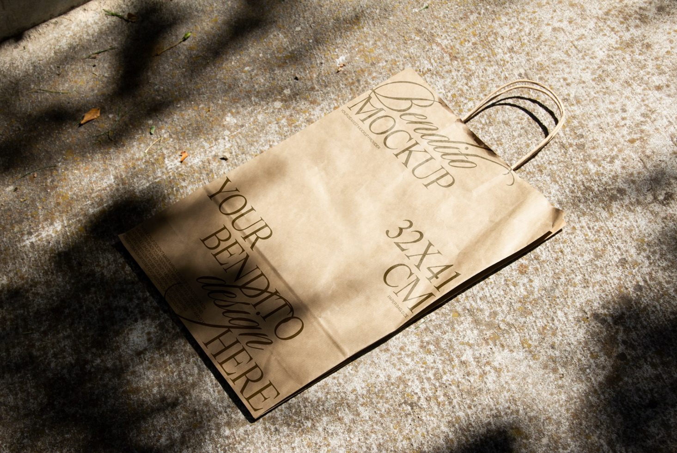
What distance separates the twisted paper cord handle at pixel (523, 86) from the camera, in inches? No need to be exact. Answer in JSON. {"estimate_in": 34}
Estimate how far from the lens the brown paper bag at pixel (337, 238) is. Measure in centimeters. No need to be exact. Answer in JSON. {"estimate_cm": 79}
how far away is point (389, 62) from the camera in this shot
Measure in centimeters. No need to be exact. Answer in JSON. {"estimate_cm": 92}
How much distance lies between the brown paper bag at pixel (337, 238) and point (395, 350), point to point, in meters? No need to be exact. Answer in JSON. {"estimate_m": 0.14}
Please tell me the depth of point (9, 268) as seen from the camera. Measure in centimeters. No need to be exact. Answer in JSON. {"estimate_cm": 82}
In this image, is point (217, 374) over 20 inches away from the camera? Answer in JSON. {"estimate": true}
